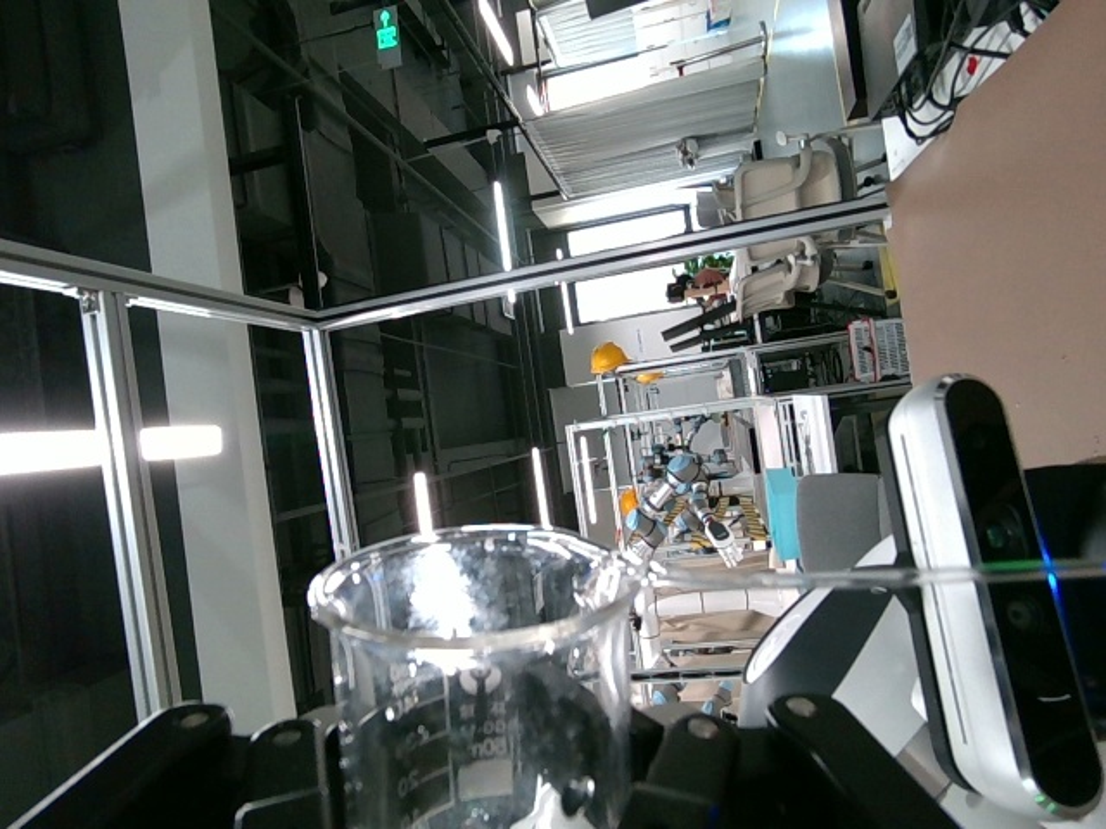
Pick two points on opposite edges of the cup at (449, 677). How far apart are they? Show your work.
Physical span: about 4.3 cm
Edge pixels: (334, 677), (628, 677)
Span in the image = 628 - 334 = 294 px
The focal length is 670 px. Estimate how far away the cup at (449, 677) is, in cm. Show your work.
Distance from the camera = focal length * physical span / span in the image = 670 * 4.3 / 294 = 9.8 cm
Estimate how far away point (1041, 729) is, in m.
0.162
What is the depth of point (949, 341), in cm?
98.8
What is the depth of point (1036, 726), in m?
0.162
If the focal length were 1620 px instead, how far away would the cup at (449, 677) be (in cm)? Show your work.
Distance from the camera = focal length * physical span / span in the image = 1620 * 4.3 / 294 = 23.7 cm
